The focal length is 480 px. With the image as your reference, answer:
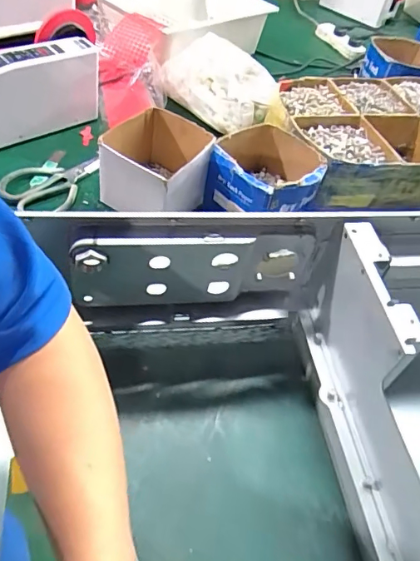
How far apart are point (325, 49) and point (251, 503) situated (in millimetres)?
1138

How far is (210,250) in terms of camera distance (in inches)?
19.42

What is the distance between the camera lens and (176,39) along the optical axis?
0.89m

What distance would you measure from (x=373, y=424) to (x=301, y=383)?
141 millimetres

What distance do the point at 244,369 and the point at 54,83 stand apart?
0.62 m

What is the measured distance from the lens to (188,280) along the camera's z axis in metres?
0.52

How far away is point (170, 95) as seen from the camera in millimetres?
911

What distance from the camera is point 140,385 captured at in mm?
584

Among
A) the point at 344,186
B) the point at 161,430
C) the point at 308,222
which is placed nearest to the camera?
the point at 308,222

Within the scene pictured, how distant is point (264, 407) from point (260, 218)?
0.785ft

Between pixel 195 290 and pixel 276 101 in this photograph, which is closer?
pixel 195 290

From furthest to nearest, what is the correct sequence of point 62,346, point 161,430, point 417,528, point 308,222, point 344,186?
point 344,186, point 161,430, point 308,222, point 417,528, point 62,346

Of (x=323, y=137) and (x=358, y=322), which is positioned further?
(x=323, y=137)

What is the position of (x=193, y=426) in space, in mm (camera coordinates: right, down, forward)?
(-19, 164, 567)

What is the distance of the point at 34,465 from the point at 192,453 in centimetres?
28.7

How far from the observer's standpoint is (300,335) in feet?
2.14

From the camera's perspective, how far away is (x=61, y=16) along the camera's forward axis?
2.653 ft

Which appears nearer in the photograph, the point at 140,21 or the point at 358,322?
the point at 358,322

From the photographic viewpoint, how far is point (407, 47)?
107.2 centimetres

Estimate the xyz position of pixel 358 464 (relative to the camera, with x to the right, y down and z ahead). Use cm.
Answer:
(14.6, 17.7, 49.3)

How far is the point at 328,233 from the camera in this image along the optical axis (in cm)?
53.2

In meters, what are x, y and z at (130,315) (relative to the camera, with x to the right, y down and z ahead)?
(-0.090, 0.039, 0.552)

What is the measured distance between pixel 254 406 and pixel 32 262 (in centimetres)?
37.7
